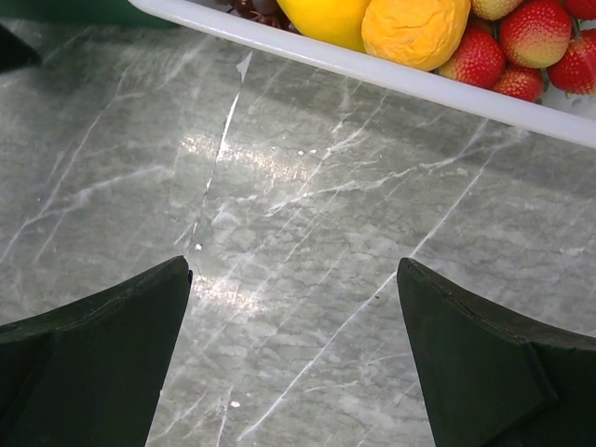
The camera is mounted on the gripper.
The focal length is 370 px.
- Estimate how far from the lens pixel column 77, row 157 is. Answer in centimeters.
- 33.7 cm.
- Would you say pixel column 225, row 100 is behind pixel column 77, row 398, depth-wise, from the camera's view?
- Yes
- Which one is more in the foreground, pixel column 484, row 148 or pixel column 153, row 304?
- Pixel column 153, row 304, by the look of it.
- Check whether the distance from the camera to pixel column 350, row 191 exceeds 60 cm.
- No
- Please tell me the depth of pixel column 149, row 106 as seen from the camera. Answer in centimeters.
- The depth is 32.7 cm.
